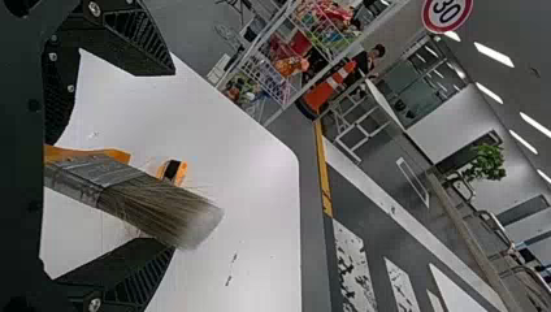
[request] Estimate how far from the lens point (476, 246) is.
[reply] ~554 cm.
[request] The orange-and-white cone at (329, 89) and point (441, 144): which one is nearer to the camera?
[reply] The orange-and-white cone at (329, 89).
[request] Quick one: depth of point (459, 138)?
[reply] ~625 cm.
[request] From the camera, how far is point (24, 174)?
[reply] ~8 cm.
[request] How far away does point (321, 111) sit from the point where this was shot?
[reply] ~356 cm.
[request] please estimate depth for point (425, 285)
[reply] ~282 cm.
